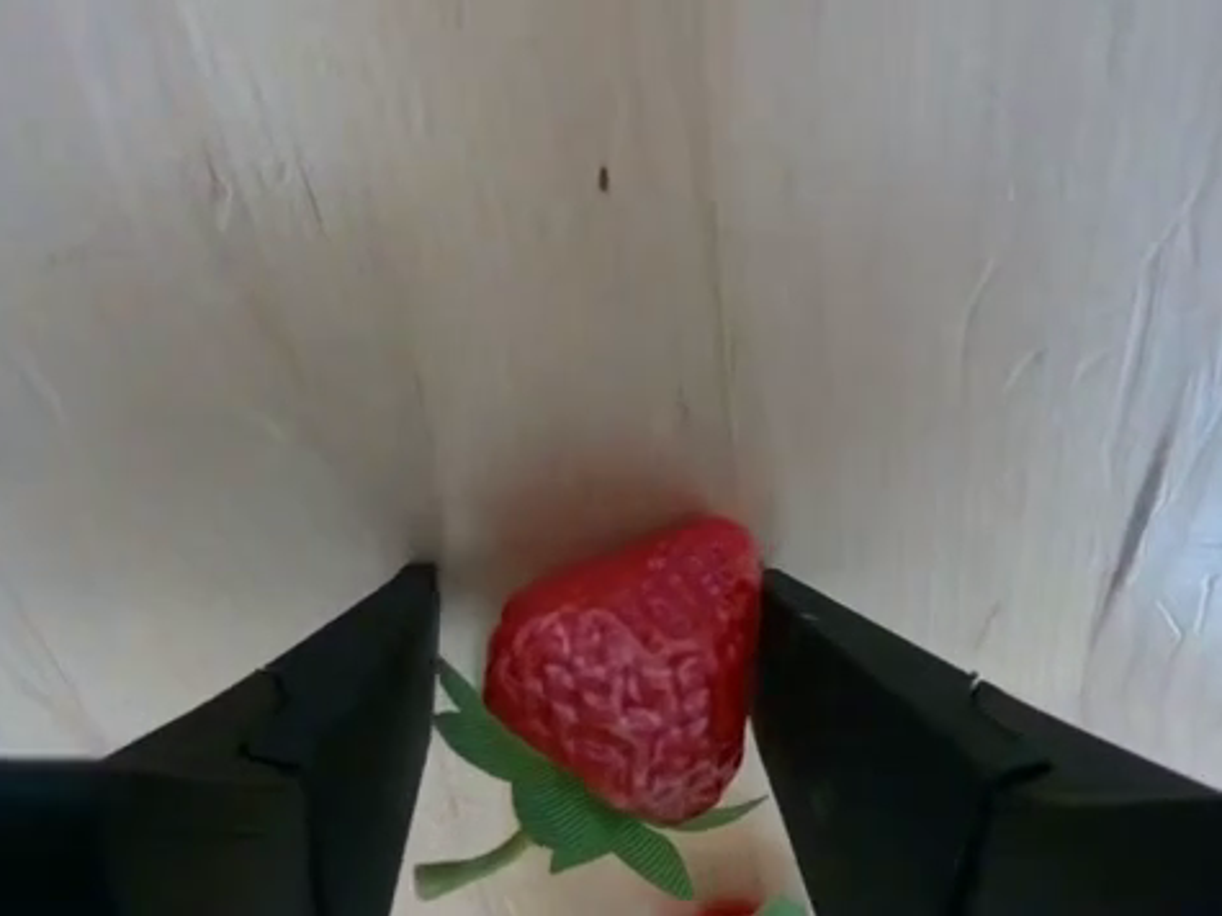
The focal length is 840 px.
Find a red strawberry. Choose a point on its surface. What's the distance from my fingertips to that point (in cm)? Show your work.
Where the fingertips would meet: pixel (586, 611), depth ≈ 11.0 cm
Red strawberry: pixel (623, 636), depth ≈ 9.3 cm
Ahead = object depth - fingertip depth = 9.3 - 11.0 = -1.7 cm
Right of the fingertips ≈ 0.3 cm
Down from the fingertips ≈ 0.0 cm
Total distance = √(ahead² + right² + down²) = √((-1.7)² + 0.3² + 0.0²) = 1.7 cm
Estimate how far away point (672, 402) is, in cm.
9.1
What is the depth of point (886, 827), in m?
0.069
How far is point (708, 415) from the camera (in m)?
0.092
